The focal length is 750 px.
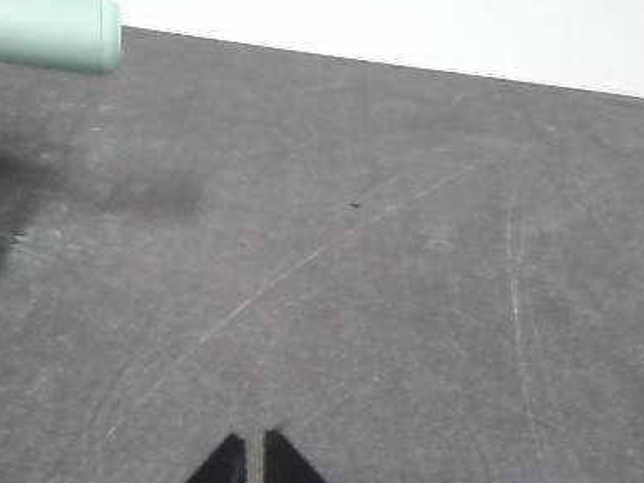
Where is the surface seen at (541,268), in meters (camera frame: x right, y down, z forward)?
(0.121, 0.015, 0.435)

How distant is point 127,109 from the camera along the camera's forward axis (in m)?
0.53

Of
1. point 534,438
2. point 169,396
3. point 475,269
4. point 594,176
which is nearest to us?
point 169,396

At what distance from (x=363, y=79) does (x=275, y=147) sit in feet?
0.60

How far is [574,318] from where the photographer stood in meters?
0.40

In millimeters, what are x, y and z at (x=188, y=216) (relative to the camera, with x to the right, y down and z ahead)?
(-74, -14, 415)

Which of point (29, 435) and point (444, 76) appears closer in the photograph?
point (29, 435)

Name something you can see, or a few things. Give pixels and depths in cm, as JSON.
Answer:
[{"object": "table", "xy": [372, 298], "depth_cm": 37.9}]

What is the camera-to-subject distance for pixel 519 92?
0.70m

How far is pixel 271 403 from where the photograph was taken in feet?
0.99

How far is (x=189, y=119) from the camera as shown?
0.53 meters

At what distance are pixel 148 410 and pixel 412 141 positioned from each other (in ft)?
1.12

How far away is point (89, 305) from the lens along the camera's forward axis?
33.3 centimetres

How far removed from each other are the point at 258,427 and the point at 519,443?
10.6cm

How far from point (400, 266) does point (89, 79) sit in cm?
29.6

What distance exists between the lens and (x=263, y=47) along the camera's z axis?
69.8 centimetres

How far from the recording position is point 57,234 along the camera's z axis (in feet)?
1.23

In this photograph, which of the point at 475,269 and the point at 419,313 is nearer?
the point at 419,313
